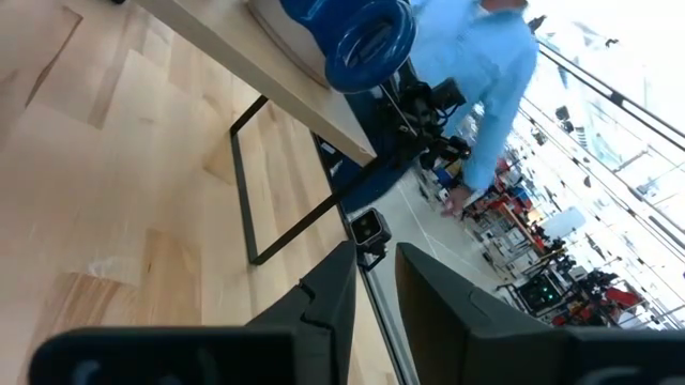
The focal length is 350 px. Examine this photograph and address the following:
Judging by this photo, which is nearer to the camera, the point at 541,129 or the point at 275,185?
the point at 275,185

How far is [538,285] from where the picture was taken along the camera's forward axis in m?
2.993

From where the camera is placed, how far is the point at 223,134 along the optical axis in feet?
1.183

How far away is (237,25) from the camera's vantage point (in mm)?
222

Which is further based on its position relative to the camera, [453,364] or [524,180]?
[524,180]

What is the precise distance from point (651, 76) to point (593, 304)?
1908 mm

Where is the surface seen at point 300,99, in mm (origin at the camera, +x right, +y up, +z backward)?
(-30, 65, -232)

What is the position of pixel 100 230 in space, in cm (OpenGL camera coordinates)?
(-14.1, -1.9, -19.6)

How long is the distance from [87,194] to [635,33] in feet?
12.385

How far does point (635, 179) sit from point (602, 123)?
575 millimetres

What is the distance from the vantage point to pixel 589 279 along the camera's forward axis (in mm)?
2855

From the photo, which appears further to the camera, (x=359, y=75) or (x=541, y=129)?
(x=541, y=129)

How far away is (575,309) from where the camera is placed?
2.822 metres

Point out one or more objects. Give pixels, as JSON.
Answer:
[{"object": "light blue shirt", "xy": [482, 64]}]

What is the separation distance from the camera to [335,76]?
0.230 metres

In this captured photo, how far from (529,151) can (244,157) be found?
361.3 centimetres

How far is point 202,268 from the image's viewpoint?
9.40 inches

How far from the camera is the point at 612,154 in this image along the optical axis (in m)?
3.031
